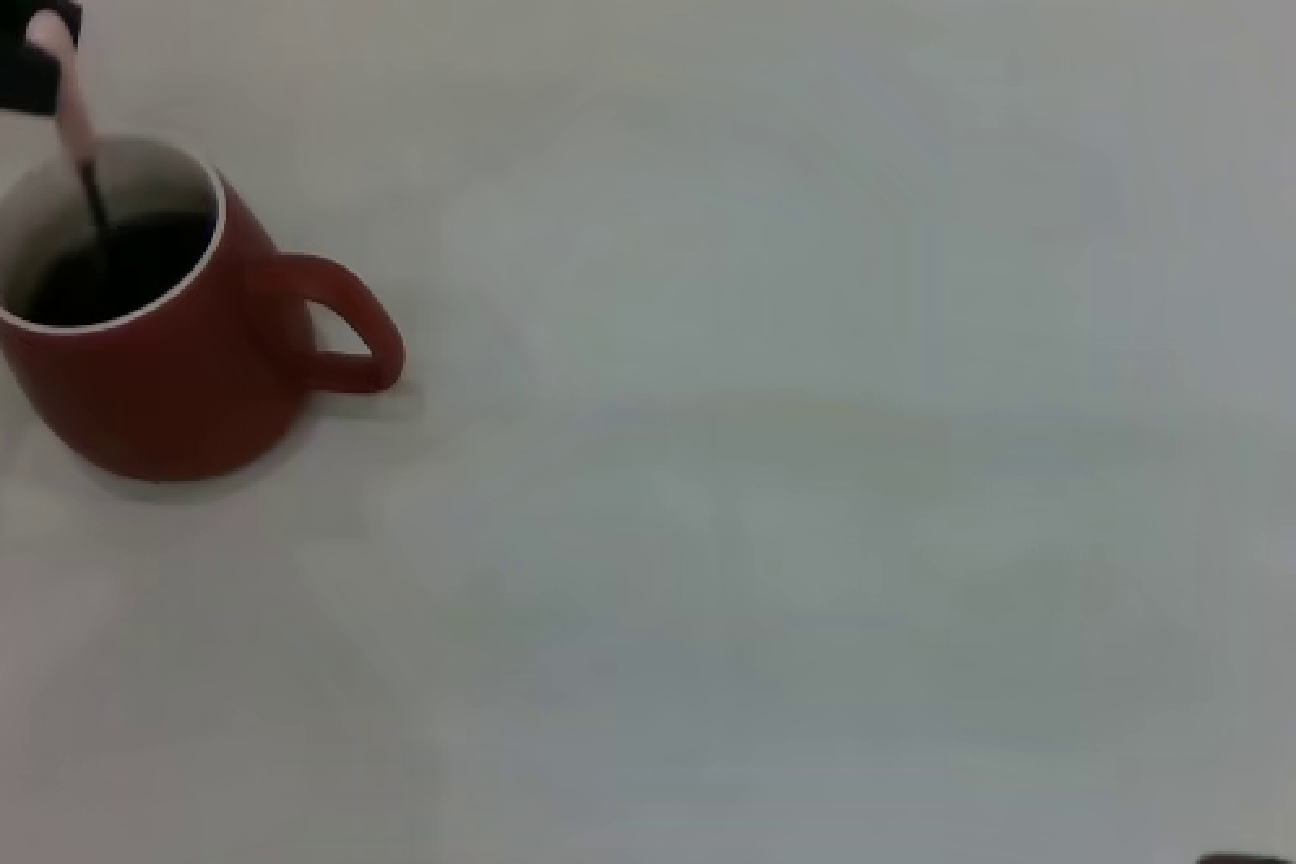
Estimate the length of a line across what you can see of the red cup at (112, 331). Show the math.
Real size ≈ 9.4 cm
Edge pixels: (20, 381), (272, 246)
Size in pixels = sqrt((272 - 20)^2 + (381 - 246)^2) = 286 px
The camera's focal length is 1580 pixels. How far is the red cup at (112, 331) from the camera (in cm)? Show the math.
Distance = focal length * real size / size in pixels = 1580 * 9.4 / 286 = 51.9 cm
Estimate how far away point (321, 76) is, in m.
0.671
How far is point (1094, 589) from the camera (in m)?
0.550
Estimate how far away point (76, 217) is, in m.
0.543
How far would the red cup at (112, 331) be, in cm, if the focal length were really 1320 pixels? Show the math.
Distance = focal length * real size / size in pixels = 1320 * 9.4 / 286 = 43.4 cm
